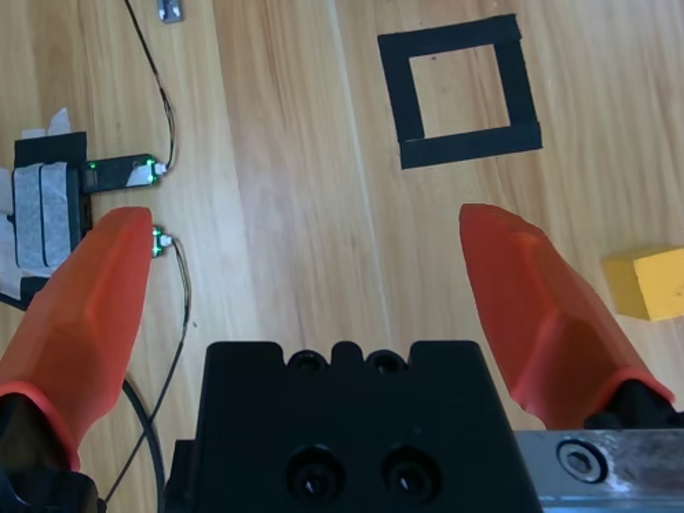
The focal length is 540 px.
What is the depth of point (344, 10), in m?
0.404
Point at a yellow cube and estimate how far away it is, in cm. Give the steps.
Position in the image: (658, 282)
Endpoints: (649, 248), (665, 317)
Span in the image = √((665 − 649)² + (317 − 248)²) = 71 px
Actual span ≈ 4.4 cm
Depth = focal length × actual span / span in the image = 540 × 4.4 / 71 = 33.5 cm
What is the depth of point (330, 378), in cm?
7.7
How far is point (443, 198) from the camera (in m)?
0.387
